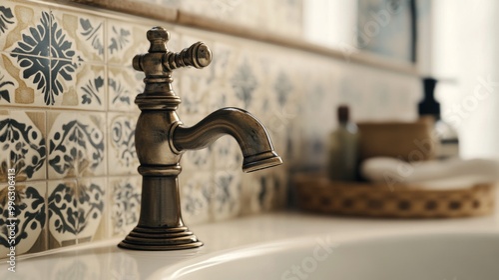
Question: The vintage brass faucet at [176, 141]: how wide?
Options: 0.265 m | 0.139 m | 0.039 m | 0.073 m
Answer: 0.139 m

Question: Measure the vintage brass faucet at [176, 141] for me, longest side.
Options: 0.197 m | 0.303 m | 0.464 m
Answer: 0.197 m

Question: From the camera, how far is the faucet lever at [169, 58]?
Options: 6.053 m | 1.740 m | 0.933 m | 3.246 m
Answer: 0.933 m

